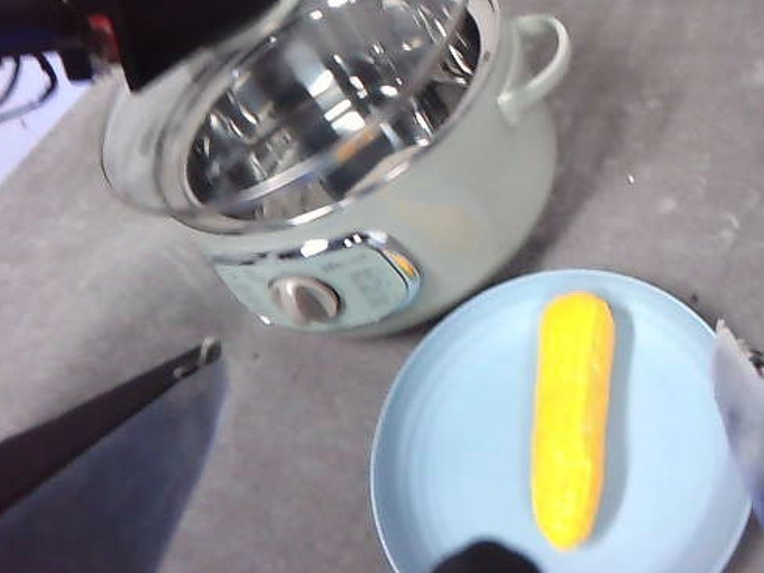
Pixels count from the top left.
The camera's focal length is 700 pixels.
Say the depth of the corn. Report lengths in m. Just the number. Answer: 0.345
For my lab report, what is the width of the corn, in m? Just the number. Answer: 0.037
Which is more close to camera, the lid or the plate? Answer: plate
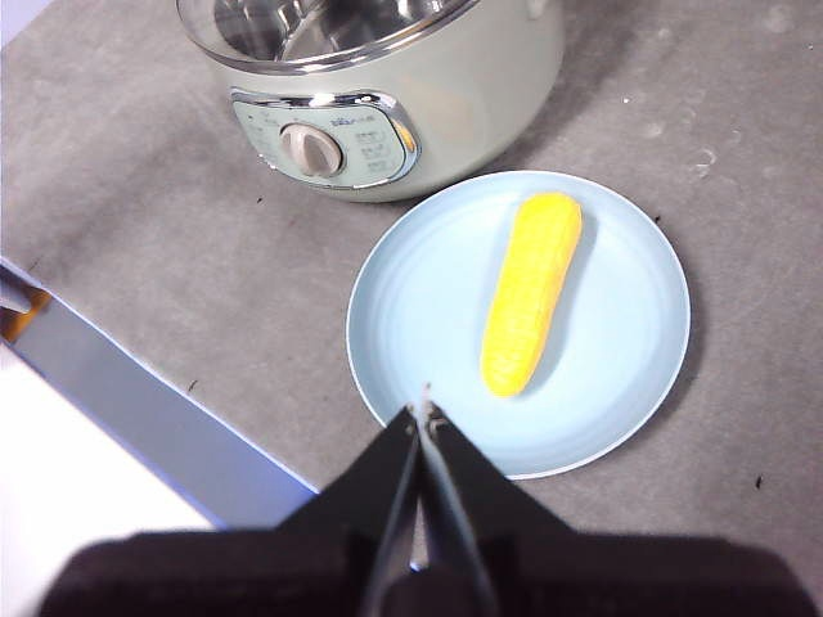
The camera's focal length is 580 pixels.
Say the depth of the light blue plate. Report lengths in m. Just the number. Answer: 0.327
For my lab report, what is the width of the yellow-orange corn, in m? Just the number. Answer: 0.035
